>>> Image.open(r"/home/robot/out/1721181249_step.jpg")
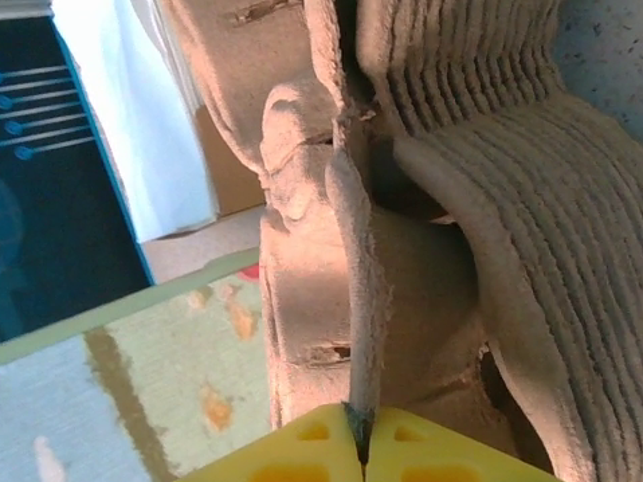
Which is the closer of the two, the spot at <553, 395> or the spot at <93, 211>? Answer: spot at <553, 395>
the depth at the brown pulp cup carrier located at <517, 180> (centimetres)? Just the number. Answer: 10
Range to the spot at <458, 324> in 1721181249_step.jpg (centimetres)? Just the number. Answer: 11
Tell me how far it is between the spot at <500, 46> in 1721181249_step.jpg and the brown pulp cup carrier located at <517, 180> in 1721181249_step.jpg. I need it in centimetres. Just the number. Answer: 4
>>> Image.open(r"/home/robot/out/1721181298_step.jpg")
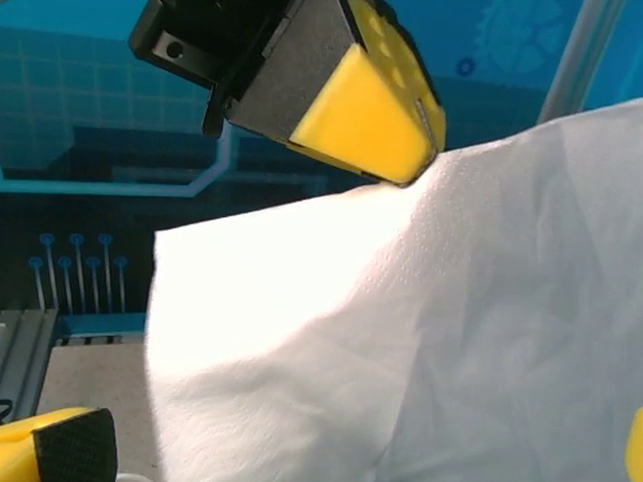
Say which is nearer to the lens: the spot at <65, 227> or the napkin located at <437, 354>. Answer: napkin located at <437, 354>
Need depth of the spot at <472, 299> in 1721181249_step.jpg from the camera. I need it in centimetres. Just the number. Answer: 11
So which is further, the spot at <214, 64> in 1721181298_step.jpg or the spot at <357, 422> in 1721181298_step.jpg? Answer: spot at <214, 64> in 1721181298_step.jpg
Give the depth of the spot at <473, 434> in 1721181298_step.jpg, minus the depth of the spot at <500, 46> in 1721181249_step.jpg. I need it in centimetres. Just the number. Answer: 6
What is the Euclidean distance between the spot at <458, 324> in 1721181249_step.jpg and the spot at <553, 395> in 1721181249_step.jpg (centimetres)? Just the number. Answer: 2
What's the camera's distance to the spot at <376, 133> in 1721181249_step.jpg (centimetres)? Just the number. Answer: 11
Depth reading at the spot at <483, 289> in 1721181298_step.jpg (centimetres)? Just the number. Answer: 17
